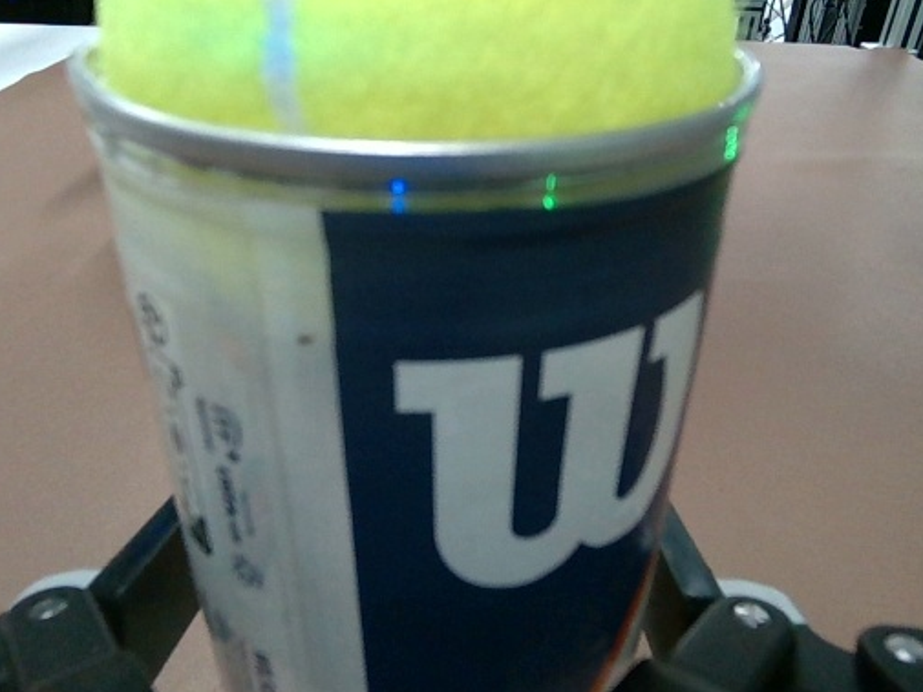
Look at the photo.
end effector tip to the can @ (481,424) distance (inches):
4
